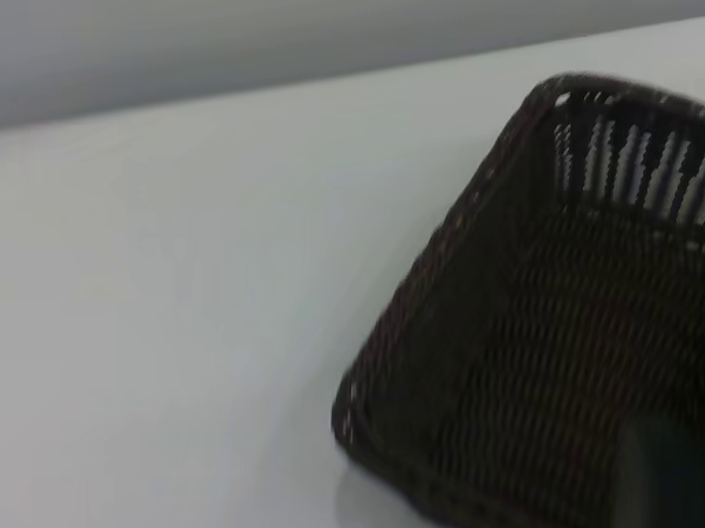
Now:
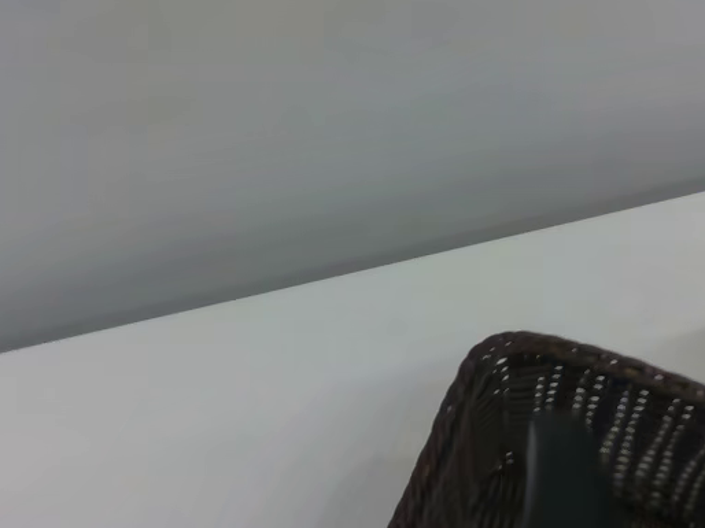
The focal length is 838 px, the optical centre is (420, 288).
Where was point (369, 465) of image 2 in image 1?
[443, 207]
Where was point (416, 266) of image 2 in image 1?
[502, 52]
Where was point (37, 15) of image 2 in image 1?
out of view
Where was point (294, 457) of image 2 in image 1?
[379, 196]
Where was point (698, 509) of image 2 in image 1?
out of view
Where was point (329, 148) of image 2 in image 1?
out of view
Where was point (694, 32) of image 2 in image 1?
out of view
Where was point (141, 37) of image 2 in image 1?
out of view
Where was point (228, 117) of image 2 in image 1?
out of view
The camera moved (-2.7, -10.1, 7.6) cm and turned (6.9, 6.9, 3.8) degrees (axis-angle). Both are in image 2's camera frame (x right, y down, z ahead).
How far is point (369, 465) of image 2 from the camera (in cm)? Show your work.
In image 1: (443, 207)
Lens distortion: small
Corrected for the turn = (443, 207) rotated by (-6.9, -6.9, -3.8) degrees = (340, 310)
Disparity in y = 310 − 465 = -155 px
Pixels from centre = 310 − 288 = 22 px
Depth = (focal length × move down − pixels from centre × move ahead) ÷ disparity = (838 × (-10.1) − 22 × 7.6) ÷ (-155) = (-8463.8 − 167.2) ÷ (-155) = -8631 ÷ (-155) = 55.7 cm
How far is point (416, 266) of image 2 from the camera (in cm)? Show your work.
In image 1: (502, 52)
Lens distortion: small
Corrected for the turn = (502, 52) rotated by (-6.9, -6.9, -3.8) degrees = (388, 157)
Disparity in y = 157 − 266 = -109 px
Pixels from centre = 157 − 288 = -131 px
Depth = (focal length × move down − pixels from centre × move ahead) ÷ disparity = (838 × (-10.1) − (-131) × 7.6) ÷ (-109) = (-8463.8 − (-995.6)) ÷ (-109) = -7468.2 ÷ (-109) = 68.5 cm
